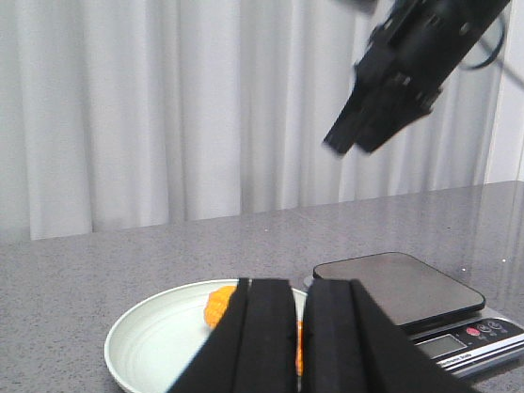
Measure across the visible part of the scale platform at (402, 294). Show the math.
Real size ≈ 19.7 cm
Edges: (345, 260), (509, 359)
Size in the image = √((509 − 345)² + (359 − 260)²) = 192 px
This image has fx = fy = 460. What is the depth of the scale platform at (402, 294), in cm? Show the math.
Distance = focal length × real size / size in the image = 460 × 19.7 / 192 = 47.2 cm
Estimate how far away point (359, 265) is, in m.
0.527
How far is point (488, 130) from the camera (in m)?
1.116
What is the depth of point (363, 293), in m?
0.107
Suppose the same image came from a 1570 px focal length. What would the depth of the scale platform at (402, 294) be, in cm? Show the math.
Distance = focal length × real size / size in the image = 1570 × 19.7 / 192 = 161.1 cm
